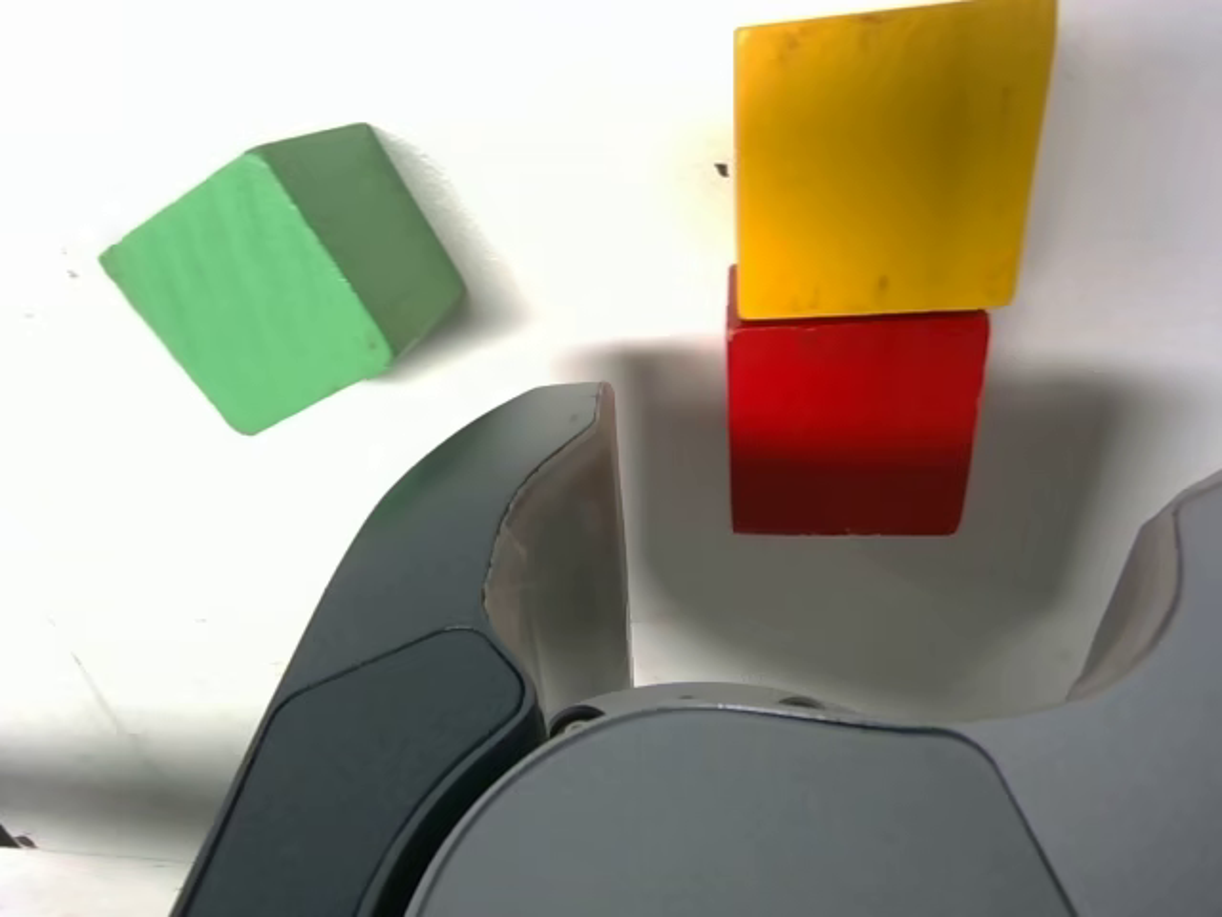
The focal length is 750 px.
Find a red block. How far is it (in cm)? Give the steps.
Position in the image: (850, 409)
Endpoints: (727, 400), (977, 418)
Apparent size = √((977 - 727)² + (418 - 400)²) = 251 px
True size ≈ 4.0 cm
Distance = focal length · true size / apparent size = 750 · 4.0 / 251 = 12.0 cm
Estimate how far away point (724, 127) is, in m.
0.14
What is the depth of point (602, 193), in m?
0.15
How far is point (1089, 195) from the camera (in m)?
0.14
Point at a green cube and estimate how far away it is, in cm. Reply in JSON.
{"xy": [294, 272], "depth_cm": 12.3}
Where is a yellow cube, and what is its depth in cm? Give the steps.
Position in the image: (888, 125)
Endpoints: (738, 162), (1036, 156)
Apparent size = √((1036 - 738)² + (162 - 156)²) = 298 px
True size ≈ 3.9 cm
Distance = focal length · true size / apparent size = 750 · 3.9 / 298 = 9.8 cm
